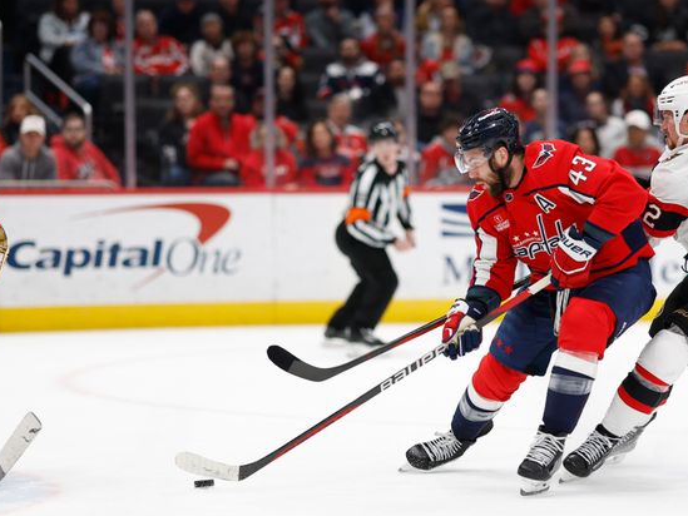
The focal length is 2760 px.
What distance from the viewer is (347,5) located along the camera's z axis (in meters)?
19.9

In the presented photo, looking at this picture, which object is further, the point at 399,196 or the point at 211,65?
the point at 211,65

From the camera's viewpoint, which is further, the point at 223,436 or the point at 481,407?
the point at 223,436

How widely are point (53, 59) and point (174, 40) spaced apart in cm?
108

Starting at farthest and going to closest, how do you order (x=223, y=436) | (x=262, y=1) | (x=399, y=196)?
(x=262, y=1), (x=399, y=196), (x=223, y=436)

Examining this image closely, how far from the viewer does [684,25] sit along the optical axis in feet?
67.5

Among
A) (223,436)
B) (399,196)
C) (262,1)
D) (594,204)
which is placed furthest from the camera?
(262,1)

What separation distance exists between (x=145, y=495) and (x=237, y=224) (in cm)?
954

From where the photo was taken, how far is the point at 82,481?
312 inches

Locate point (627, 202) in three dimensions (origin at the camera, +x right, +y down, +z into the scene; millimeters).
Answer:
(777, -153, 7565)

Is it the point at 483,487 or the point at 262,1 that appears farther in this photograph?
the point at 262,1

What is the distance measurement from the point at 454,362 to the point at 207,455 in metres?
4.88

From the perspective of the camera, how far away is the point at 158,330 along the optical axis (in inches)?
661

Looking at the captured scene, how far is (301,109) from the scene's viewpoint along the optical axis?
17.8 metres

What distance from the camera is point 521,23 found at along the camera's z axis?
19688 millimetres

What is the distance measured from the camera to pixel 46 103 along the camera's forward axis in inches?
660

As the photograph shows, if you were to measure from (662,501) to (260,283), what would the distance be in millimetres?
9868

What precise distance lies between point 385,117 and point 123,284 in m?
2.11

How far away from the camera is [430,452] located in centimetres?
814

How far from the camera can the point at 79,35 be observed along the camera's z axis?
693 inches

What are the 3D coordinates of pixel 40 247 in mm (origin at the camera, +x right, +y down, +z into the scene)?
(-1802, -63, 16364)

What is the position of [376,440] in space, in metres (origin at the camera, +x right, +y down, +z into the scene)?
(0.11, 0.62, 9.30)

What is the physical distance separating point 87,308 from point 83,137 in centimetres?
105
